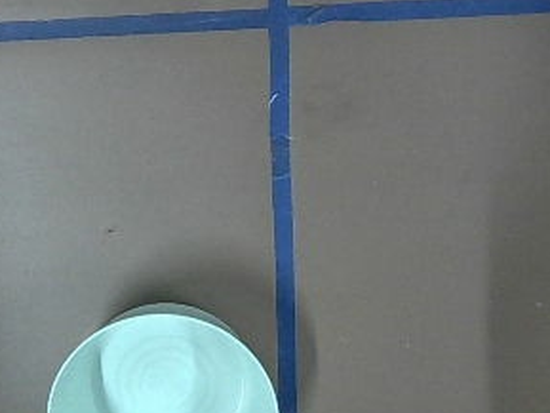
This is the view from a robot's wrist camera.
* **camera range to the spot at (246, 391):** 0.49 m
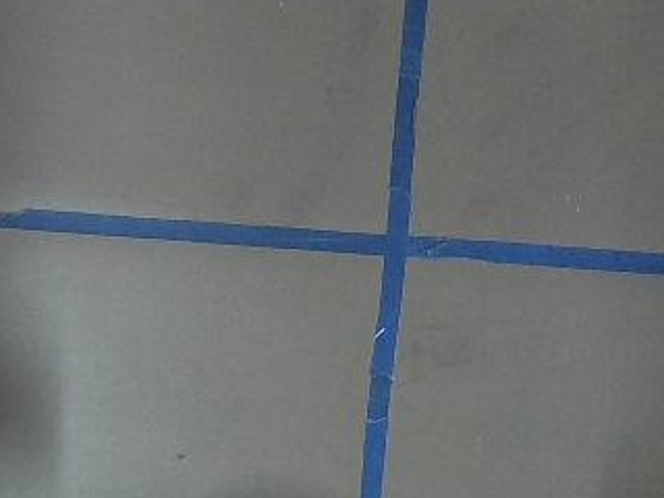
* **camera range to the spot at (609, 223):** 0.46 m
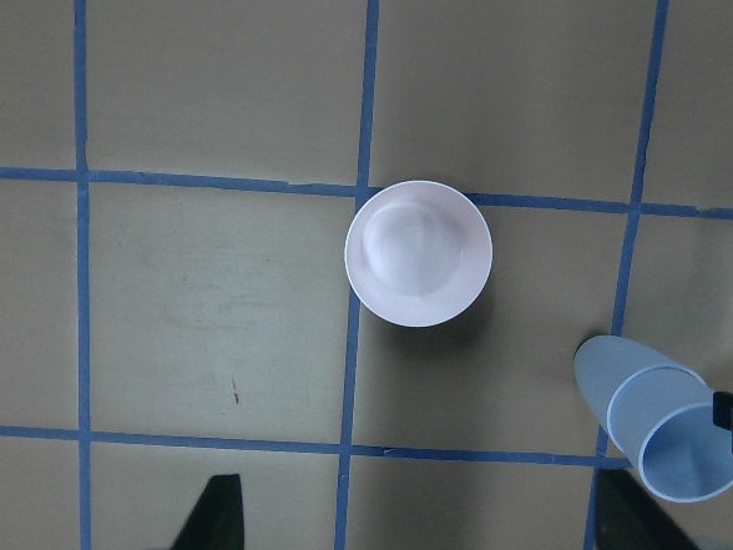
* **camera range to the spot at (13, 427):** 0.53 m
